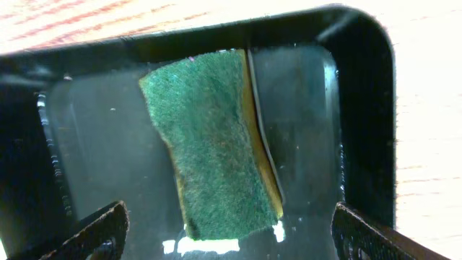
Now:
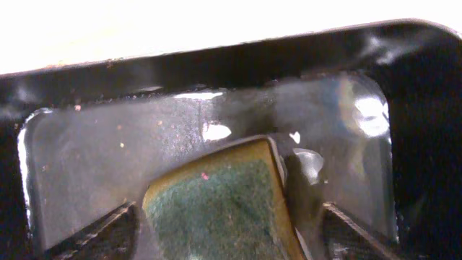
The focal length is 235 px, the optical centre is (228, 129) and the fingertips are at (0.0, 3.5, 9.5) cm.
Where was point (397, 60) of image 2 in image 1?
[339, 33]
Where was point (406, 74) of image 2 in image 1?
[346, 44]
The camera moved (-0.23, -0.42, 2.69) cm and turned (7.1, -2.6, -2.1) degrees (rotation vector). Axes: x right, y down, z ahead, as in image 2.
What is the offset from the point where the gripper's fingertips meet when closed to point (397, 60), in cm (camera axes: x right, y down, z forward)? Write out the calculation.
Same point in image 1: (339, 33)
Lens distortion: small
Corrected for the turn = (339, 33) rotated by (-7.1, 2.6, 2.1) degrees = (350, 68)
Shift in x = 350 - 397 = -47 px
Pixels from centre = 350 - 228 = 122 px
Depth = (focal length * move right - pixels from centre * move ahead) / shift = (235 * (-0.23) - 122 * 2.69) / (-47) = (-54.05 - 328.18) / (-47) = -382.23 / (-47) = 8.1 cm
Right of the camera = (x - centre x) * depth / focal length = (397 - 228) * 8.1 / 235 = 5.8 cm
Down from the camera = (y - centre y) * depth / focal length = (60 - 129) * 8.1 / 235 = -2.4 cm
From the fingertips = (right, down, depth) - fingertips = (5.8, -2.4, 8.1) - (0.0, 3.5, 9.5) = (5.8, -5.9, -1.4) cm
Between the fingers? no
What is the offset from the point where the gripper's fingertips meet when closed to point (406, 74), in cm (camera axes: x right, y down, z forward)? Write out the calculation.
Same point in image 1: (346, 44)
Lens distortion: small
Corrected for the turn = (346, 44) rotated by (-7.1, 2.6, 2.1) degrees = (358, 79)
Shift in x = 358 - 406 = -48 px
Pixels from centre = 358 - 228 = 130 px
Depth = (focal length * move right - pixels from centre * move ahead) / shift = (235 * (-0.23) - 130 * 2.69) / (-48) = (-54.05 - 349.7) / (-48) = -403.75 / (-48) = 8.4 cm
Right of the camera = (x - centre x) * depth / focal length = (406 - 228) * 8.4 / 235 = 6.4 cm
Down from the camera = (y - centre y) * depth / focal length = (74 - 129) * 8.4 / 235 = -2.0 cm
From the fingertips = (right, down, depth) - fingertips = (6.4, -2.0, 8.4) - (0.0, 3.5, 9.5) = (6.4, -5.5, -1.1) cm
Between the fingers? no
